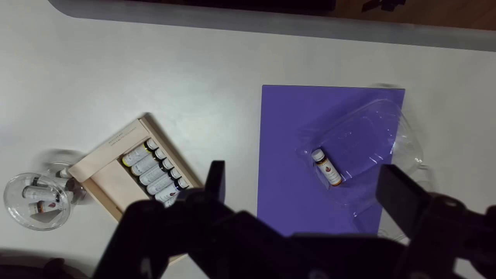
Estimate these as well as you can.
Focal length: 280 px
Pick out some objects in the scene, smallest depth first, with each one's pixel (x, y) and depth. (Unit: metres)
1. small white labeled bottle: [45, 193]; 0.519 m
2. small white labeled bottle: [323, 163]; 0.524 m
3. small white labeled bottle: [43, 181]; 0.526 m
4. clear plastic container: [23, 208]; 0.532 m
5. small white labeled bottle: [140, 152]; 0.537 m
6. small white labeled bottle: [150, 161]; 0.543 m
7. small white labeled bottle: [40, 206]; 0.546 m
8. clear plastic container: [357, 142]; 0.547 m
9. small white labeled bottle: [155, 173]; 0.550 m
10. small white labeled bottle: [166, 180]; 0.555 m
11. small white labeled bottle: [64, 173]; 0.555 m
12. small white labeled bottle: [173, 189]; 0.560 m
13. wooden box: [102, 173]; 0.572 m
14. purple mat: [290, 200]; 0.589 m

